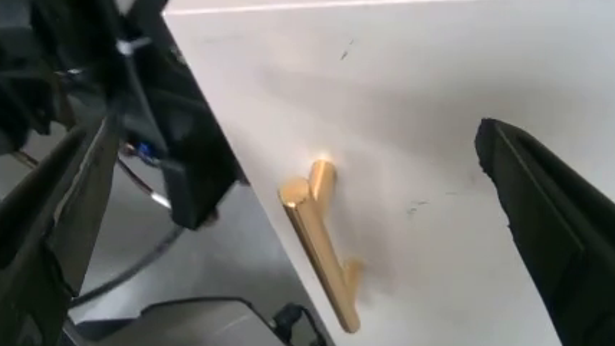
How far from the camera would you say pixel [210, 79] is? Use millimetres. 167 mm.
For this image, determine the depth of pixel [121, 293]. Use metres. 0.953 m.
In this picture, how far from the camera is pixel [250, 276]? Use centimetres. 90.2 cm.
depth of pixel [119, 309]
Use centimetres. 94.2 cm.
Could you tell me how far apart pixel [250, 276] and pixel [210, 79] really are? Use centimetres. 77.4 cm.
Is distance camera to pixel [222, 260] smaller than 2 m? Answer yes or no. Yes.
